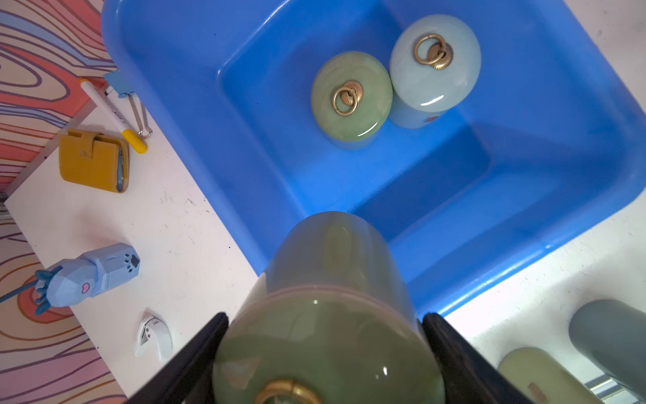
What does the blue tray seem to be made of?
It seems to be made of smooth plastic.
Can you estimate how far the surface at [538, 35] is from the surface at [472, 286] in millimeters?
191 millimeters
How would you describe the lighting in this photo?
The scene is brightly lit, with glossy highlights on the shiny surfaces.
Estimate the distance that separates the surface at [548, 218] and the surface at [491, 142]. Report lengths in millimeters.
126 millimeters
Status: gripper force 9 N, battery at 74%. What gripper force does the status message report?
9 N
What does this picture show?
A gripper holds a glossy green cylindrical object with a metal ring on its end near a blue tray containing two similar objects, with a yellow wallet and other small items on the white surface beside it.
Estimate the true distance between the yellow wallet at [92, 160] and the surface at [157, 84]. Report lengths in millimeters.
234 millimeters
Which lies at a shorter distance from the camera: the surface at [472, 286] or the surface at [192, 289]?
the surface at [472, 286]
